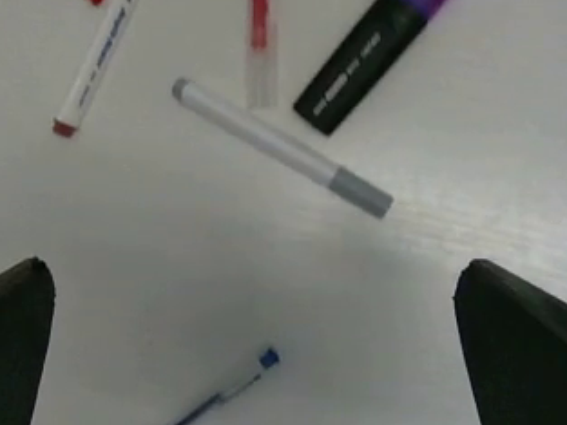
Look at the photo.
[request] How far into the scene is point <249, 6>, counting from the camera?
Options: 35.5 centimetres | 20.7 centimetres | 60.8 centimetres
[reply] 35.5 centimetres
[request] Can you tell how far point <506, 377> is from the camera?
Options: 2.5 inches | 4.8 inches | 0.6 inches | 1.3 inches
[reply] 4.8 inches
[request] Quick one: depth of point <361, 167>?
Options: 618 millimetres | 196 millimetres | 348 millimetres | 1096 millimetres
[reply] 348 millimetres
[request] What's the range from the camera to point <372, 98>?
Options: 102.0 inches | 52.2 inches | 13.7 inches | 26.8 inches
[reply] 13.7 inches
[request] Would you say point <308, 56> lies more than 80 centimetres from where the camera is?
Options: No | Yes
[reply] No
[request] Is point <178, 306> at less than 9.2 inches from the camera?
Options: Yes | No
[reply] No
